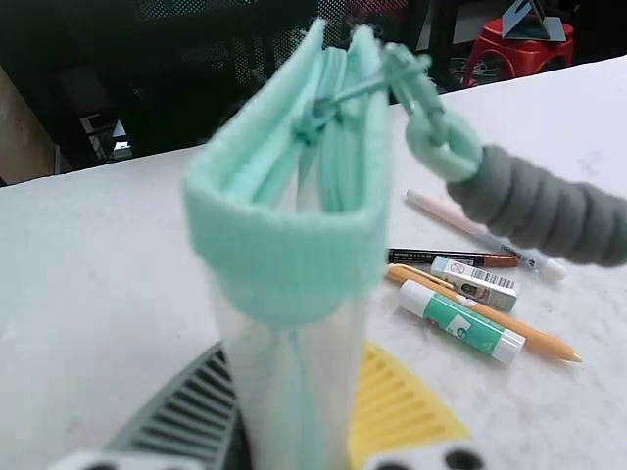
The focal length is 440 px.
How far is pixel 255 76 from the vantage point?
0.587 metres

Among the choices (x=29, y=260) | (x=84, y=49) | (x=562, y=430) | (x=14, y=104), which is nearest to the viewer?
(x=562, y=430)

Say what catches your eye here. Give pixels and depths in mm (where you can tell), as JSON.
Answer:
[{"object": "red stool", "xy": [526, 44]}, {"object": "orange pencil", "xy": [530, 337], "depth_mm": 271}]

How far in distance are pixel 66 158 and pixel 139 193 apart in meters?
1.173

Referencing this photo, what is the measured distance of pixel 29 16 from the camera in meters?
1.141

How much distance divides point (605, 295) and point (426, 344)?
0.432 ft

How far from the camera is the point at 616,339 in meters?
0.276

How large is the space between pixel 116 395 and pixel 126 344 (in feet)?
0.118

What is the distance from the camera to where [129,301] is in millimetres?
321

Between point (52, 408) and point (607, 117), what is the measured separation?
22.13 inches

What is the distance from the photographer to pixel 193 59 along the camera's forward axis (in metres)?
0.551

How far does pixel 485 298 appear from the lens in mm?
299

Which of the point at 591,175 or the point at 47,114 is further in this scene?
the point at 47,114

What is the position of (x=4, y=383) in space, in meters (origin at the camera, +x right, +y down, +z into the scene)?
(-0.195, 0.092, 0.278)

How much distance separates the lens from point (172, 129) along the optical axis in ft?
2.013

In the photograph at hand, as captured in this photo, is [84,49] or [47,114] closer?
[84,49]

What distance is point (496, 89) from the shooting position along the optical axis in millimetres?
531

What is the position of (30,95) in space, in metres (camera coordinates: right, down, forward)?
(-0.796, -0.398, 1.246)
